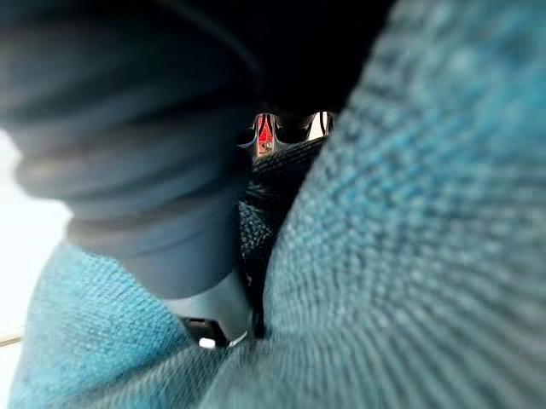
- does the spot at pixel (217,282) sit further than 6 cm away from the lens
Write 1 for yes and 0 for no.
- 1
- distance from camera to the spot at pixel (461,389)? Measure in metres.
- 0.04 m
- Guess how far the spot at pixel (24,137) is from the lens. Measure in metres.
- 0.04 m
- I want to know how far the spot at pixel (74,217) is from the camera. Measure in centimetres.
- 6 cm
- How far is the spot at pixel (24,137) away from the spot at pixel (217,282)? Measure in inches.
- 2 in
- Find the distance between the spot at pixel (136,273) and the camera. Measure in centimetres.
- 7 cm
